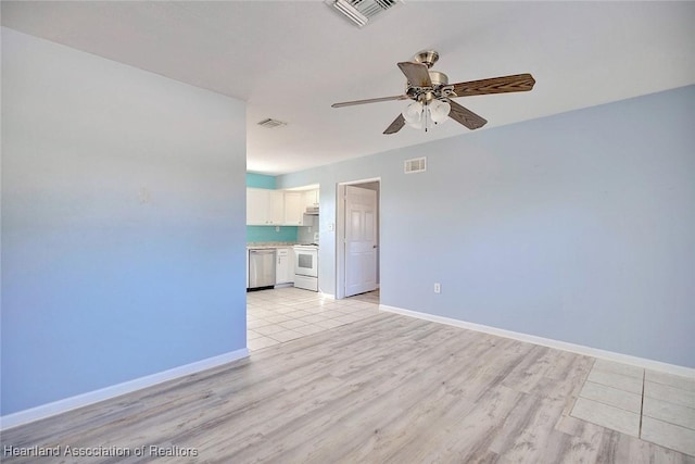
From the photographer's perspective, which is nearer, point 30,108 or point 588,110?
point 30,108

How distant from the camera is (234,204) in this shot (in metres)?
3.01

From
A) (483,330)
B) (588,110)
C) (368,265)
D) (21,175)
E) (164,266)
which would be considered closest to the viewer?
(21,175)

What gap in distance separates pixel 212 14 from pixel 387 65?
4.05ft

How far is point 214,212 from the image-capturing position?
288cm

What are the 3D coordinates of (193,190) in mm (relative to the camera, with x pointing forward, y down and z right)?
(2744, -367, -1368)

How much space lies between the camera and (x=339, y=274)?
584cm

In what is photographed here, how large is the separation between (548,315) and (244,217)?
11.2ft

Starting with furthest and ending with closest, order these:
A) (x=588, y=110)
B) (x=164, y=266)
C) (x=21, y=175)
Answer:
1. (x=588, y=110)
2. (x=164, y=266)
3. (x=21, y=175)

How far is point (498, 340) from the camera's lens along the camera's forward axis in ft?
11.6

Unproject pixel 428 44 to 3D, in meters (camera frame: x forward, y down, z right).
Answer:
(2.11, -1.28, 0.55)

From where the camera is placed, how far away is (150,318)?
2.50 meters

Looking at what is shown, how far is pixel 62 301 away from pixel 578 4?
12.3ft

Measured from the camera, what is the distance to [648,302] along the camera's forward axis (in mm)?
2842

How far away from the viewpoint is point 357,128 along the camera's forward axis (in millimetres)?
3816

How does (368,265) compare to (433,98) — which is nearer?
(433,98)

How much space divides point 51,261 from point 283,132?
265 centimetres

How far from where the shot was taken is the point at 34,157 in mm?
2051

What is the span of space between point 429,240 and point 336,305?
1978mm

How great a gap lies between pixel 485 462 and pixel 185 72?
3.39 metres

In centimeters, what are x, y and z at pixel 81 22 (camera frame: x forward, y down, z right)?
(192, -130, -165)

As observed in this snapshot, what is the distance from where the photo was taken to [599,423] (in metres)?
2.02

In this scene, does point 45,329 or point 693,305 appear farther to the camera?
point 693,305
